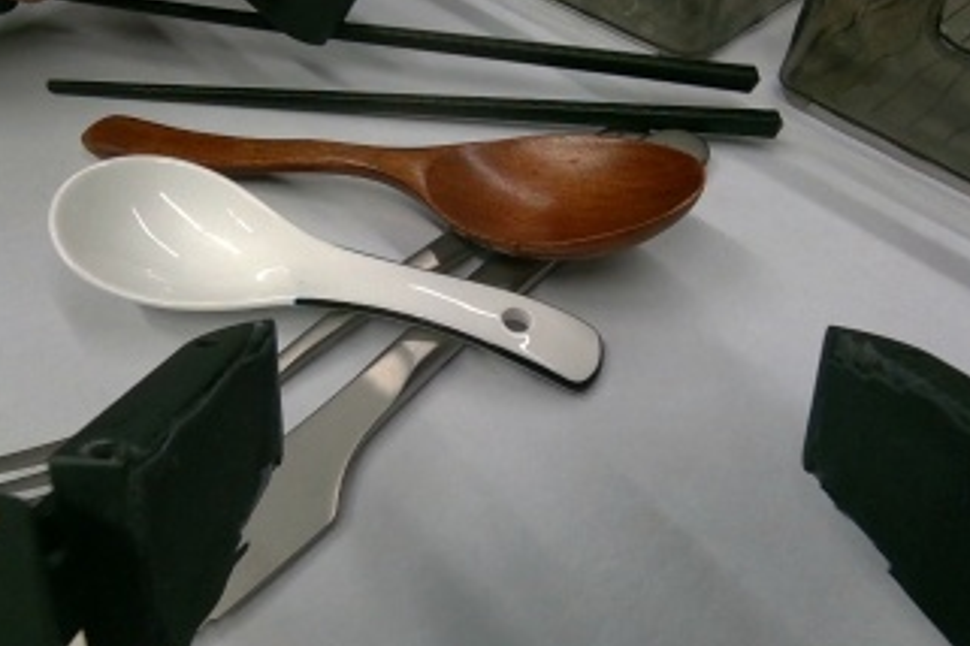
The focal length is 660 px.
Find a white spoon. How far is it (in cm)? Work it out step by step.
Position in the image: (164, 233)
Edge pixels: (55, 196), (594, 375)
Span in the image = sqrt((594 - 55)**2 + (375 - 196)**2) = 568 px
Physical span ~ 13.5 cm
Depth = focal length * physical span / span in the image = 660 * 13.5 / 568 = 15.7 cm
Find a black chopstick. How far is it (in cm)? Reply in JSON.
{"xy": [711, 73], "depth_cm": 19.3}
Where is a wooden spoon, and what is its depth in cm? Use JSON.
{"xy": [569, 194], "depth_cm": 15.1}
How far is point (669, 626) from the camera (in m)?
0.113
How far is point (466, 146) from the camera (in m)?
0.165
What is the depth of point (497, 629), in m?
0.115
